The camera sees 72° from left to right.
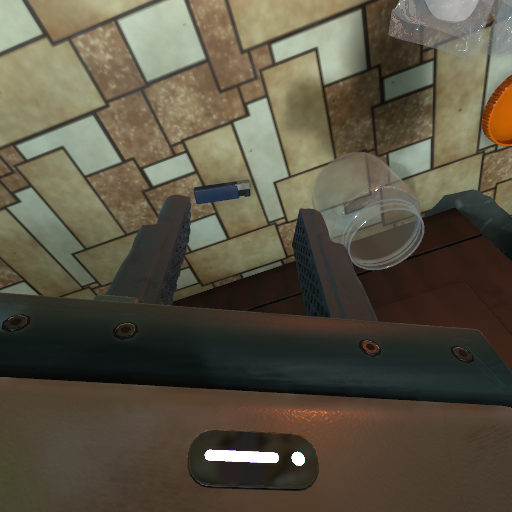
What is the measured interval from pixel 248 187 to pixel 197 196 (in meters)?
0.074

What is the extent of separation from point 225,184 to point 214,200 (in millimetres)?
28

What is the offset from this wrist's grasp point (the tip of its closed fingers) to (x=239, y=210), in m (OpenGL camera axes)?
(-0.019, 0.053, -0.372)

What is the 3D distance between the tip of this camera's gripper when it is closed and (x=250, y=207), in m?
0.376

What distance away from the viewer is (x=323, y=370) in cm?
6.7

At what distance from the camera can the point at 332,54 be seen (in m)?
0.414

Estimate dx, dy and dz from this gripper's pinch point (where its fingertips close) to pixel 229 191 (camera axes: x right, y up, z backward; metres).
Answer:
(-0.032, 0.076, -0.336)

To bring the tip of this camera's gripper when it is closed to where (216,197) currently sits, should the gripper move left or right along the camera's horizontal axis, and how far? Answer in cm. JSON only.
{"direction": "left", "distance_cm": 5.1}

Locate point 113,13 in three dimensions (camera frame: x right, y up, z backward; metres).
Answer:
(-0.147, 0.250, -0.361)

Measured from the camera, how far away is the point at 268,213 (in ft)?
1.791

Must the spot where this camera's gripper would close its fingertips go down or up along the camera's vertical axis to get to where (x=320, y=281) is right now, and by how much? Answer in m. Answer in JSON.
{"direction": "down", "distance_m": 0.025}

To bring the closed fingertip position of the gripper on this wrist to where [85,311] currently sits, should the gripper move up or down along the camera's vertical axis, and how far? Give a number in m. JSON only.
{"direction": "down", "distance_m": 0.028}

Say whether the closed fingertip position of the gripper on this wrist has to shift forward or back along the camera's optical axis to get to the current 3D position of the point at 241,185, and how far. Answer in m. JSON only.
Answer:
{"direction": "forward", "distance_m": 0.333}

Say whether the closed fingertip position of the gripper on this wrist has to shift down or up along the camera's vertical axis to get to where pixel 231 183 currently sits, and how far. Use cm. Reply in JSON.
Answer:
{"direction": "up", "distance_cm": 8.7}

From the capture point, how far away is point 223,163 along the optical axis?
0.483m

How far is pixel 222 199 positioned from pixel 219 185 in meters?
0.021

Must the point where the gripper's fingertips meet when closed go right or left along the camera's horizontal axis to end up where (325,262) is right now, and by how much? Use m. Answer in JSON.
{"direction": "right", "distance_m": 0.030}

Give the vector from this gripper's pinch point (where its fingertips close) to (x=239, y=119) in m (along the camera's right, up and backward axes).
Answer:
(-0.015, 0.158, -0.284)

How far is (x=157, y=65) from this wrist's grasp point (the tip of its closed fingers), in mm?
325

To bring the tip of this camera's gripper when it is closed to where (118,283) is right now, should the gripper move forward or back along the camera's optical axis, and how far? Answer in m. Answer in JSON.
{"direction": "back", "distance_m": 0.063}
